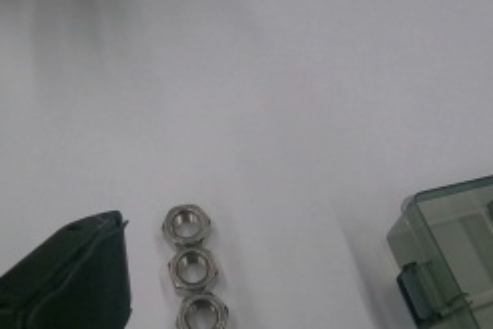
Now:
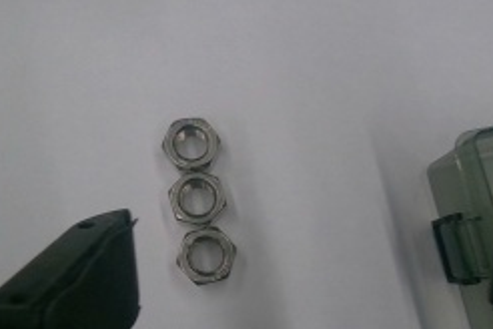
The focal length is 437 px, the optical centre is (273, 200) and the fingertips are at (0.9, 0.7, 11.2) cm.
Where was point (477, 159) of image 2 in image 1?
[420, 214]
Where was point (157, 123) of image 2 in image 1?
[157, 210]
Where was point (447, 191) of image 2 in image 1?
[404, 248]
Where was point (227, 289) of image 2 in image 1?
out of view
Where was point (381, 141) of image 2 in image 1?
[345, 217]
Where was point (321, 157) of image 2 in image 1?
[296, 232]
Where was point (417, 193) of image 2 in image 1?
[382, 259]
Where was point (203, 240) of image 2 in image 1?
[199, 306]
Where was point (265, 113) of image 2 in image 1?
[247, 199]
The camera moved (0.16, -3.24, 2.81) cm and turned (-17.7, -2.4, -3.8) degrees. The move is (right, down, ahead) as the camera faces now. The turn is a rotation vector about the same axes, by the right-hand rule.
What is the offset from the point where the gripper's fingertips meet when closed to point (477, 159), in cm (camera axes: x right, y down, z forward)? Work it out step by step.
In image 1: (420, 214)
Lens distortion: small
Corrected for the turn = (420, 214) rotated by (17.7, 2.4, 3.8) degrees = (450, 86)
Shift in y = 86 - 159 = -73 px
Pixels from centre = 86 - 200 = -114 px
Depth = (focal length × move down - pixels from centre × move ahead) / shift = (437 × (-3.24) - (-114) × 2.81) / (-73) = (-1415.88 - (-320.34)) / (-73) = -1095.54 / (-73) = 15.0 cm
Right of the camera = (x - centre x) × depth / focal length = (477 - 273) × 15.0 / 437 = 7.0 cm
Down from the camera = (y - centre y) × depth / focal length = (159 - 200) × 15.0 / 437 = -1.4 cm
From the fingertips = (right, down, depth) - fingertips = (7.0, -1.4, 15.0) - (0.9, 0.7, 11.2) = (6.1, -2.1, 3.8) cm
Would closing now pinch that exact spot? no
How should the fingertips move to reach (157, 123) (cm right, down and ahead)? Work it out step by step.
In image 1: (157, 210)
Lens distortion: small
Corrected for the turn = (157, 210) rotated by (17.7, 2.4, 3.8) degrees = (176, 65)
Shift in y = 65 - 123 = -58 px
Pixels from centre = 65 - 200 = -135 px
Depth = (focal length × move down - pixels from centre × move ahead) / shift = (437 × (-3.24) - (-135) × 2.81) / (-58) = (-1415.88 - (-379.35)) / (-58) = -1036.53 / (-58) = 17.9 cm
Right of the camera = (x - centre x) × depth / focal length = (157 - 273) × 17.9 / 437 = -4.8 cm
Down from the camera = (y - centre y) × depth / focal length = (123 - 200) × 17.9 / 437 = -3.2 cm
From the fingertips = (right, down, depth) - fingertips = (-4.8, -3.2, 17.9) - (0.9, 0.7, 11.2) = (-5.7, -3.9, 6.7) cm
Would closing now pinch that exact spot? no
